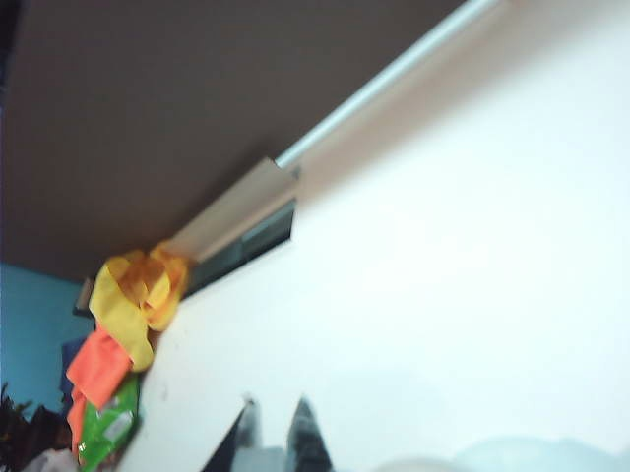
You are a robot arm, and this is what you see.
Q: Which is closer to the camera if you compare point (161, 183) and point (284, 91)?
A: point (284, 91)
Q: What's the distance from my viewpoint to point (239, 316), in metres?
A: 0.579
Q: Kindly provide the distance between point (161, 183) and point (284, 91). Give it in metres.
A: 0.276
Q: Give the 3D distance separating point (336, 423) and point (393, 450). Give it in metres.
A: 0.066
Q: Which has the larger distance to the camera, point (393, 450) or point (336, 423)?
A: point (336, 423)
